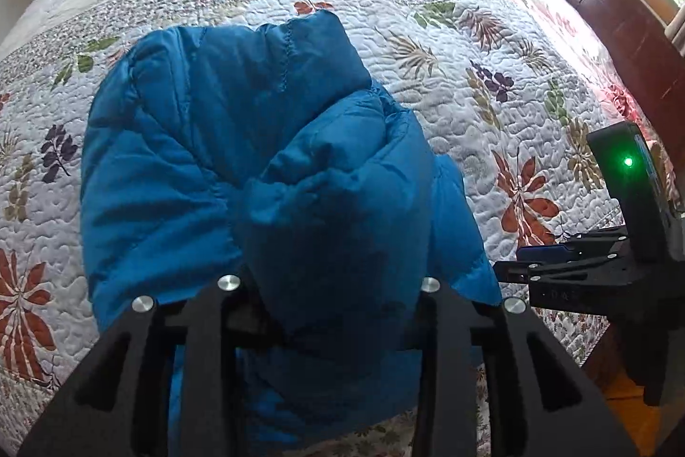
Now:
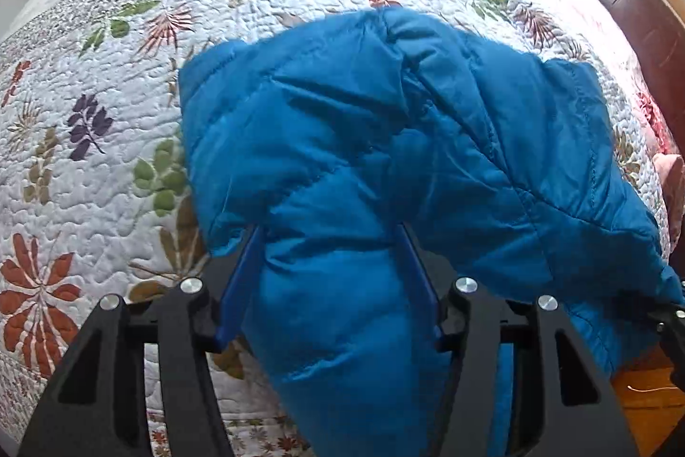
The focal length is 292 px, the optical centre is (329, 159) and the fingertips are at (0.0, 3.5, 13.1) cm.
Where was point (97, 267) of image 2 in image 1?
[64, 273]
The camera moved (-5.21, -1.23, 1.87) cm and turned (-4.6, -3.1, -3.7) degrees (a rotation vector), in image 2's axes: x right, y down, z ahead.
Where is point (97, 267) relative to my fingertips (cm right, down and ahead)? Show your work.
Same point in image 1: (64, 273)
Lens distortion: too large to triangulate
Estimated depth ≈ 16.7 cm
Right of the camera ≈ -18.6 cm
Down from the camera ≈ 8.6 cm
From the fingertips = (right, down, depth) - fingertips = (-18.6, 8.6, 16.7) - (0.0, 3.5, 13.1) = (-18.6, 5.1, 3.6) cm
Between the fingers? no
